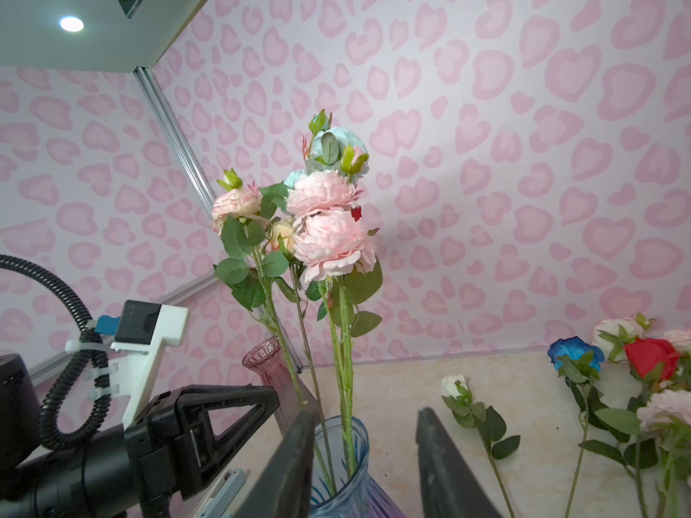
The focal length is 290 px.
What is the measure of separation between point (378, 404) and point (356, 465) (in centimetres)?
38.5

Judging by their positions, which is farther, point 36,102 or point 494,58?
point 36,102

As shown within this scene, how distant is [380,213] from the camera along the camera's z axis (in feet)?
2.24

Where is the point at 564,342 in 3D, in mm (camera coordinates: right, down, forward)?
(385, 137, 484)

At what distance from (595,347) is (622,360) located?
5.6cm

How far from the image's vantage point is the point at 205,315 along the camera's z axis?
0.85 m

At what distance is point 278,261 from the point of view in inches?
10.73

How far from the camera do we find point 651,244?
1.498 feet

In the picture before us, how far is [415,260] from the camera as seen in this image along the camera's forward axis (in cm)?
68.0

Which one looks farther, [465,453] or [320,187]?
[465,453]

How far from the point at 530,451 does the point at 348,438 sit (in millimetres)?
308

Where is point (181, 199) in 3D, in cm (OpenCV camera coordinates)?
(-46.9, -15.9, 86.5)

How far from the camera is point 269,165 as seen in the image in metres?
0.79

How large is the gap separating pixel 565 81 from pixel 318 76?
469 millimetres

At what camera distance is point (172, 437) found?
0.729 ft

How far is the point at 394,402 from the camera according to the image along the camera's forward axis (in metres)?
0.64

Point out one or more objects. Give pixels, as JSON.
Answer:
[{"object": "ceiling lamp", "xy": [71, 23]}]
